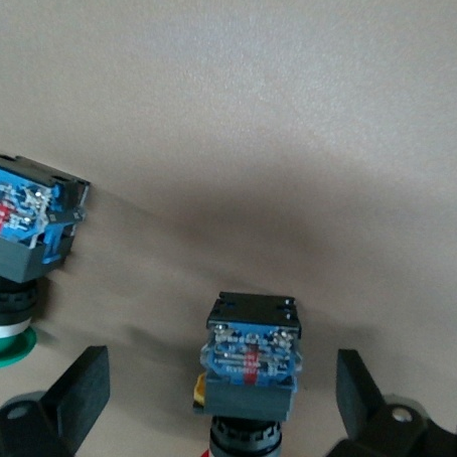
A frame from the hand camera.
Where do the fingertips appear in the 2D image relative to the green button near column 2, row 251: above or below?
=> below
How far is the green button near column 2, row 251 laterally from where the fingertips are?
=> 79 mm left
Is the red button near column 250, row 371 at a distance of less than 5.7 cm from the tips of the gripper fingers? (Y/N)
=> Y
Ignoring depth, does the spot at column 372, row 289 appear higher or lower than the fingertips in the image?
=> higher
